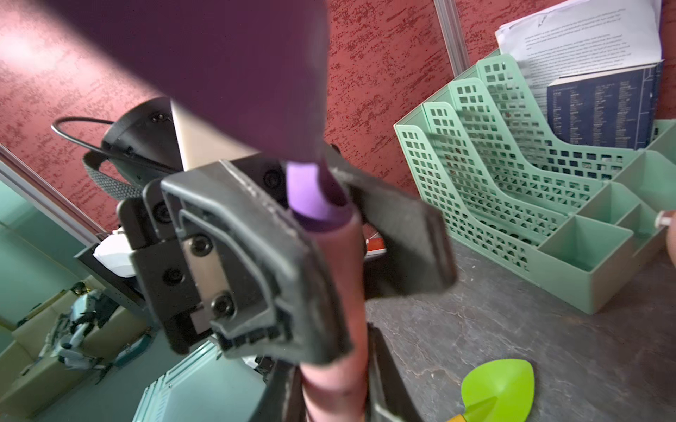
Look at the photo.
<question>Find the depth of the surface at 365,107. Report lengths in cm.</question>
<answer>65.6</answer>
<question>What is the distance between the camera and the surface at 210,371 (cm)?</question>
<answer>65.2</answer>
<question>Judge whether the surface at 359,159 lies more than 170 centimetres away from the camera. Yes or no?</question>
<answer>No.</answer>
<question>What is the true 3D distance from the surface at 359,159 to the surface at 569,320 (cm)?</question>
<answer>52.6</answer>
<question>What's the distance from my viewpoint to the surface at 569,320 (cm)?</question>
<answer>34.3</answer>
<question>How far into the scene is the surface at 319,333, counting from the camera (cm)?</question>
<answer>3.5</answer>
<question>Range to the surface at 443,385 (cm)?</question>
<answer>36.6</answer>
